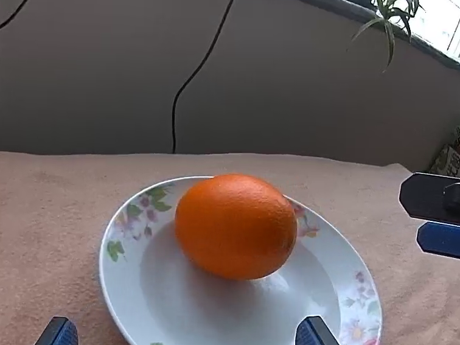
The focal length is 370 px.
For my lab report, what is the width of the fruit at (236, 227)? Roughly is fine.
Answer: around 7cm
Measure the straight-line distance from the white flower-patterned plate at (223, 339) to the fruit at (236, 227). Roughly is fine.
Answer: around 6cm
